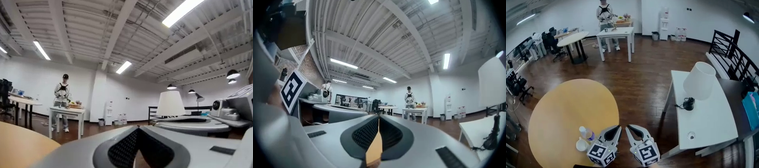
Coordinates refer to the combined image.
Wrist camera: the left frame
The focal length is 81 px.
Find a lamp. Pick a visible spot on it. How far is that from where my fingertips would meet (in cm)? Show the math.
Where the fingertips would meet: at (141, 122), depth ≈ 11.0 cm
Lamp: at (171, 104), depth ≈ 48.7 cm
Ahead = object depth - fingertip depth = 48.7 - 11.0 = 37.7 cm
Right of the fingertips ≈ 22.0 cm
Down from the fingertips ≈ 7.5 cm
Total distance = √(ahead² + right² + down²) = √(37.7² + 22.0² + 7.5²) = 44.3 cm
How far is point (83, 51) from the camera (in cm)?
273.8
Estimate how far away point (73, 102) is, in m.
2.666
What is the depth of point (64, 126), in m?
1.653
